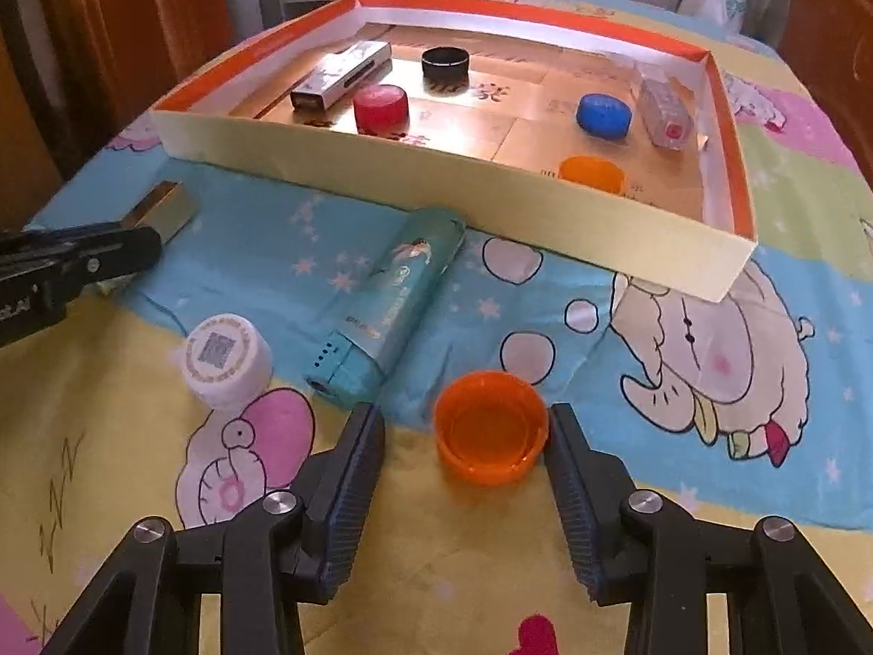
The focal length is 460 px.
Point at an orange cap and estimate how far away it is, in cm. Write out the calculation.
Position in the image: (489, 416)
Endpoints: (491, 371), (491, 485)
Span in pixels = 485 - 371 = 114 px
Physical span ≈ 3.0 cm
Distance from the camera = focal length · physical span / span in pixels = 460 · 3.0 / 114 = 12.1 cm
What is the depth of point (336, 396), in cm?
12.6
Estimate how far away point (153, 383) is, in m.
0.128
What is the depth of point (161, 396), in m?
0.126
